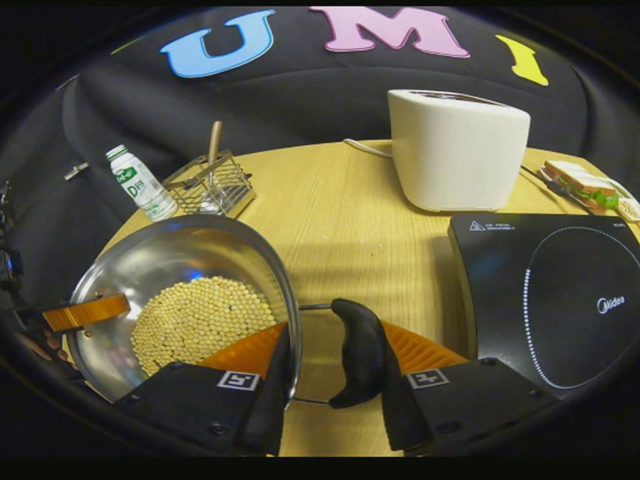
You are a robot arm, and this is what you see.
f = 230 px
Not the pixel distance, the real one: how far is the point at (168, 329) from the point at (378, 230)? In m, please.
about 0.269 metres
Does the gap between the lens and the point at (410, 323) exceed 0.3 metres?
no
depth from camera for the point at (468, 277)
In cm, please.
about 12.7 centimetres
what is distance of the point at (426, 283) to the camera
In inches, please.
about 7.2 inches
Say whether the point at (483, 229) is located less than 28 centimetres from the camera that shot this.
yes
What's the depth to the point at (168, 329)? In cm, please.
about 17.4 centimetres
